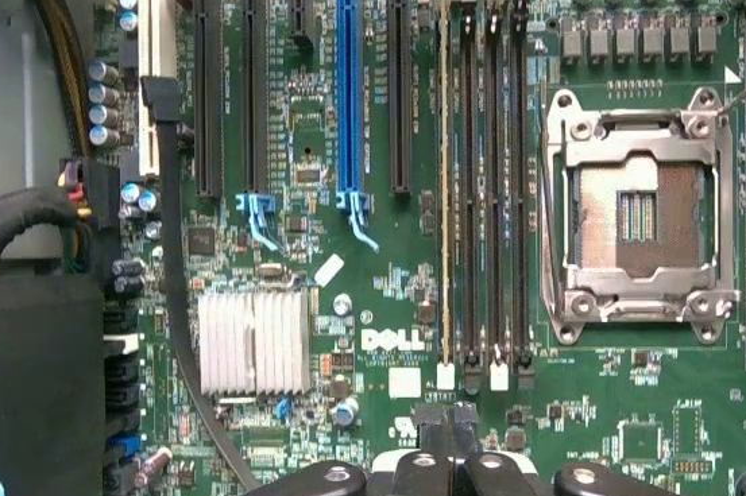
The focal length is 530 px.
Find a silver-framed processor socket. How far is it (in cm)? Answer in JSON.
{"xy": [641, 213], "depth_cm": 21.3}
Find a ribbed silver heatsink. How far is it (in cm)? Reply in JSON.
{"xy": [254, 341], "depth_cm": 22.2}
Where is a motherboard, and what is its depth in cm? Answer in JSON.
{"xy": [383, 299], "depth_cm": 22.4}
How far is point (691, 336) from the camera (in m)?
0.21
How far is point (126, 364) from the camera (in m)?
0.23
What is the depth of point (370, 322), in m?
0.23
